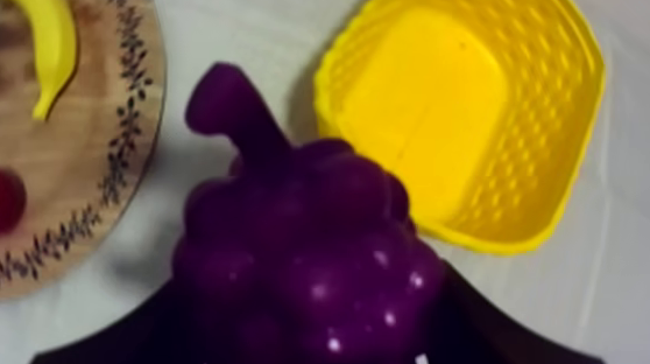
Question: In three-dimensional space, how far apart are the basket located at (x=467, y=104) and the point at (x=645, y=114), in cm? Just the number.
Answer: 23.2

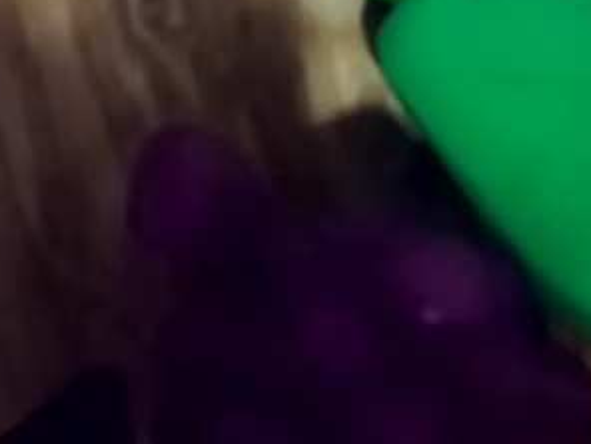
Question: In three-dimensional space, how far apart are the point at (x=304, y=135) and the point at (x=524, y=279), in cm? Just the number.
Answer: 4.2

